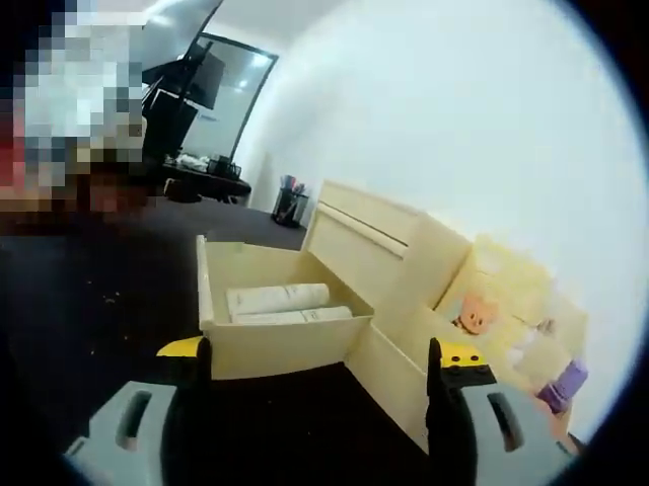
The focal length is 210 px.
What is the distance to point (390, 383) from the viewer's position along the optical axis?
13.0 cm

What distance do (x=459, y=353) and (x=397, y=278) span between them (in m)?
0.078

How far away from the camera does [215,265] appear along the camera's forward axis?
0.649ft

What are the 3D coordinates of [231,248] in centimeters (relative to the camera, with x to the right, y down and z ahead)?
(-9.2, 0.6, 20.4)

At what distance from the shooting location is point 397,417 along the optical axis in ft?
0.380

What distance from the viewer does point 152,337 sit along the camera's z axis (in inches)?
4.40

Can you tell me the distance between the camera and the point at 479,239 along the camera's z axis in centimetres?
20.5

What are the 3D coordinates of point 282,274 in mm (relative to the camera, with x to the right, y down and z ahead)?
(-47, 37, 244)

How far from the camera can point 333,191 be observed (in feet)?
0.735

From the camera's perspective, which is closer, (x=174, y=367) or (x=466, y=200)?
(x=174, y=367)

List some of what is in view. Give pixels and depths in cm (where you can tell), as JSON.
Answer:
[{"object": "purple bottle", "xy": [562, 386]}, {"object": "bottles", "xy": [279, 300], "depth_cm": 18.2}, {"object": "cup", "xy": [288, 208], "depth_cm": 60.8}]

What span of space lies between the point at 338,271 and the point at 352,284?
0.91 inches

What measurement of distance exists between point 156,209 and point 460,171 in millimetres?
586

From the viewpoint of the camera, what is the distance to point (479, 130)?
0.261 m

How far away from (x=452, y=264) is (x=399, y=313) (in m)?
0.089

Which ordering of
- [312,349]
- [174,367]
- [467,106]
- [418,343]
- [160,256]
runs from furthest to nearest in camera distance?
[467,106] > [160,256] > [418,343] > [312,349] > [174,367]

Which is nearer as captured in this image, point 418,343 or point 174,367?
point 174,367

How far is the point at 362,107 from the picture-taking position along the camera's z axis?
1.700 ft
